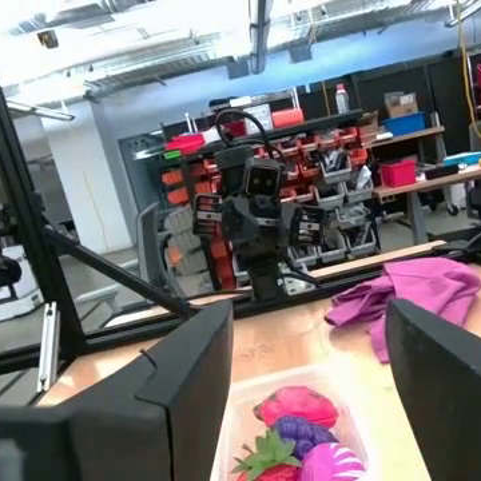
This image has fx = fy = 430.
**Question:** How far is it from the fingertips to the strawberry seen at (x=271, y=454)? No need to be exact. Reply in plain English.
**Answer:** Distance from the fingertips to the strawberry seen at (x=271, y=454): 25 cm.

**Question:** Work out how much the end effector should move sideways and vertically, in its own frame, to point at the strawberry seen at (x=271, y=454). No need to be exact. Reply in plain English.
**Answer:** It's 1 cm left and 21 cm down.

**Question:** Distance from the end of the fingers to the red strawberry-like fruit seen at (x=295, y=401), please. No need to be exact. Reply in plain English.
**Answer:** Distance from the fingertips to the red strawberry-like fruit seen at (x=295, y=401): 31 cm.

